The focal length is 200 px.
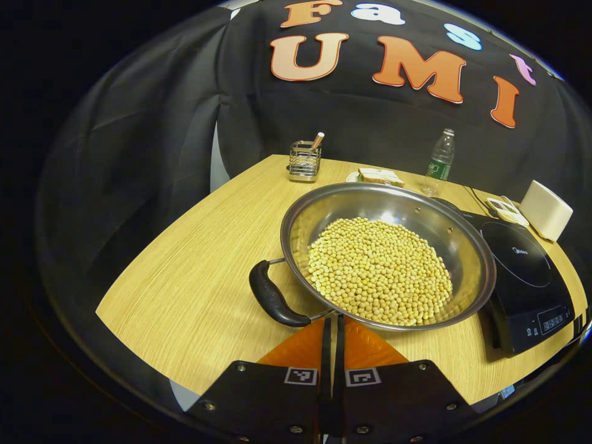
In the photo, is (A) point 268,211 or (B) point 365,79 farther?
(B) point 365,79

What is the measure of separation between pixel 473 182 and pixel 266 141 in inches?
37.18

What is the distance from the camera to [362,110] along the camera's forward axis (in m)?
0.594

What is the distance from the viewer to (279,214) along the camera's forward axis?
1.288 ft

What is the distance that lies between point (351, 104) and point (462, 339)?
814 millimetres

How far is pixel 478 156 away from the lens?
19.41 inches

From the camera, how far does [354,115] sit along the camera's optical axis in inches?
24.31

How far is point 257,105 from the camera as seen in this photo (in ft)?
2.312

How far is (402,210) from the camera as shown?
31.6cm

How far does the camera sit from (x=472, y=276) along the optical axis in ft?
0.576

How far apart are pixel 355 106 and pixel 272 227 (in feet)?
1.986

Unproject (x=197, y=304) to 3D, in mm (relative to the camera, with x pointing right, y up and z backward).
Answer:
(-135, -121, -217)

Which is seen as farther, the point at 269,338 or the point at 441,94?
the point at 441,94

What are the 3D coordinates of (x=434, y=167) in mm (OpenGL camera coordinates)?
(374, 177, -425)

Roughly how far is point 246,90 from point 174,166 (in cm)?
47.5

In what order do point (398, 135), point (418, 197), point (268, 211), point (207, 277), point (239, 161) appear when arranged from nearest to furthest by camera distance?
point (207, 277) < point (418, 197) < point (268, 211) < point (398, 135) < point (239, 161)

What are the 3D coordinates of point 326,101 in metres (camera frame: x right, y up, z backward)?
(0.093, 0.523, -0.614)

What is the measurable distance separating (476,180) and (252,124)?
1.042 metres

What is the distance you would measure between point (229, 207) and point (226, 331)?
291 mm

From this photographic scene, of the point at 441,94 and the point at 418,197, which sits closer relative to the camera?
the point at 418,197

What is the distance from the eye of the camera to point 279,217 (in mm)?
382

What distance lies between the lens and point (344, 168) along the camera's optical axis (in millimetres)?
634

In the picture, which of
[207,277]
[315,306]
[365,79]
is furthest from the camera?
[365,79]
